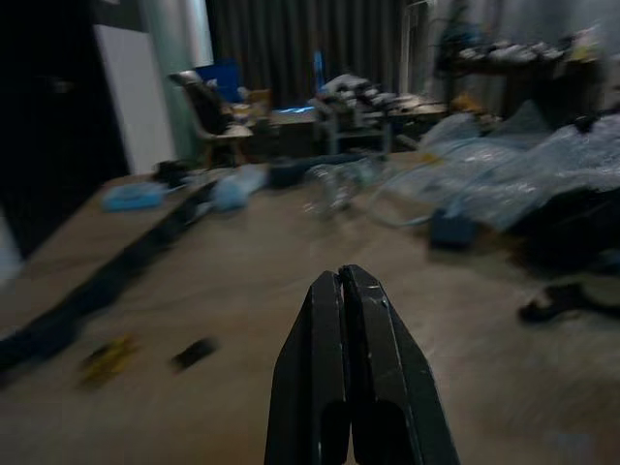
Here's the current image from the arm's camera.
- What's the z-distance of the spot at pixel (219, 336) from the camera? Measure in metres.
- It's about 0.298 m away.
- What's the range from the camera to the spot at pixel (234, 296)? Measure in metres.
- Somewhere near 0.349 m.
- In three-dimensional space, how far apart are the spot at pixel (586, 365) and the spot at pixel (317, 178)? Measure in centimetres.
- Approximately 34.4 cm.
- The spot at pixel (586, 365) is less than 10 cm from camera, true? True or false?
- false
